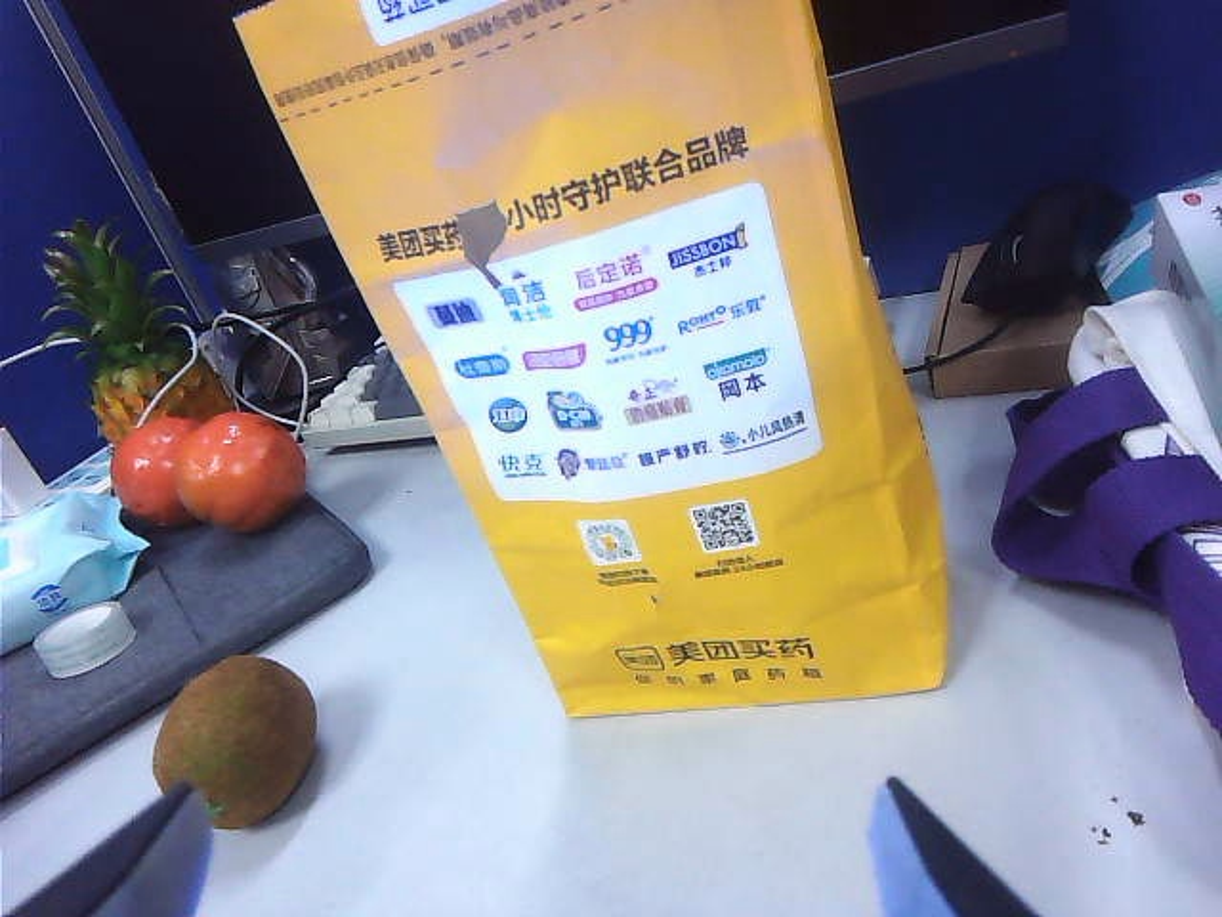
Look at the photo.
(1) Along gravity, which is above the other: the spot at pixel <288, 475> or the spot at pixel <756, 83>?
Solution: It's the spot at pixel <756, 83>.
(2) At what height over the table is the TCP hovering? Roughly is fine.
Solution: The drop is 18 cm.
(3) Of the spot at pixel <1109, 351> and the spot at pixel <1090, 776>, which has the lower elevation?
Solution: It's the spot at pixel <1090, 776>.
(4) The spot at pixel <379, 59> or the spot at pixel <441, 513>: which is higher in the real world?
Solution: It's the spot at pixel <379, 59>.
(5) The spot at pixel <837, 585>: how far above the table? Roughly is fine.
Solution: Its height is 6 cm.
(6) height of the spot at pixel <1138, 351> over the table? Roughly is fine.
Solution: Its height is 8 cm.
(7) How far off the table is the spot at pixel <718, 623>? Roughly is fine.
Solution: It's 5 cm up.
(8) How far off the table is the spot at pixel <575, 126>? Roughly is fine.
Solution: It's 23 cm up.
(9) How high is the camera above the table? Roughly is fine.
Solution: The camera is at 25 cm.
